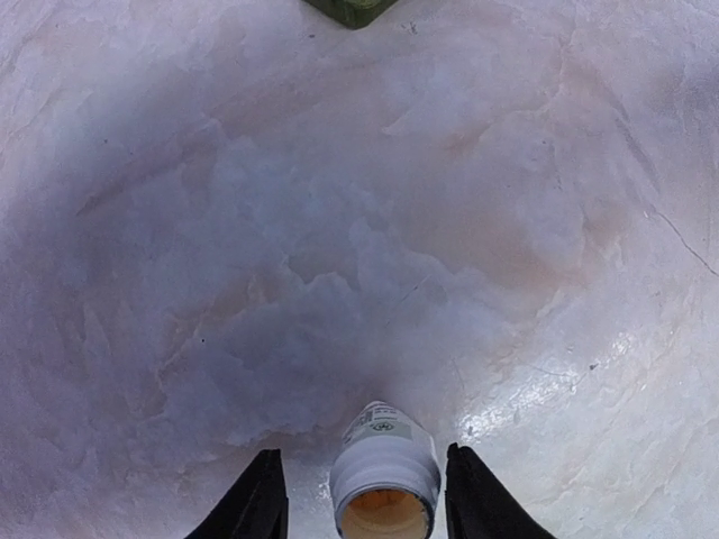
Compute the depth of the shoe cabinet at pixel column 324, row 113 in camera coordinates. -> Not in view.
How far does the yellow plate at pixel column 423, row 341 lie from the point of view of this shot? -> Not in view.
